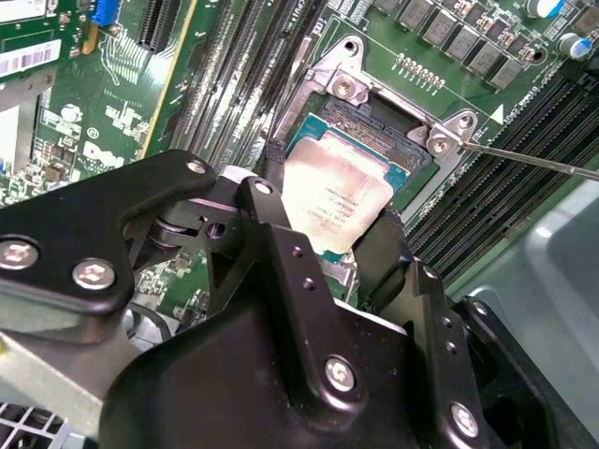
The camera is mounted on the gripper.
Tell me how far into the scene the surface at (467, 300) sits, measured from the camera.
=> The camera is separated from the surface at (467, 300) by 11.6 centimeters.
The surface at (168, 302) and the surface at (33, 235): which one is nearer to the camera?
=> Of the surface at (168, 302) and the surface at (33, 235), the lower depth value goes to the surface at (33, 235).
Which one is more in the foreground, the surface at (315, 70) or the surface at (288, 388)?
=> Of the surface at (288, 388) and the surface at (315, 70), the one nearer the lens is the surface at (288, 388).
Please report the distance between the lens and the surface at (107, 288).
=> The camera is separated from the surface at (107, 288) by 6.1 centimeters.
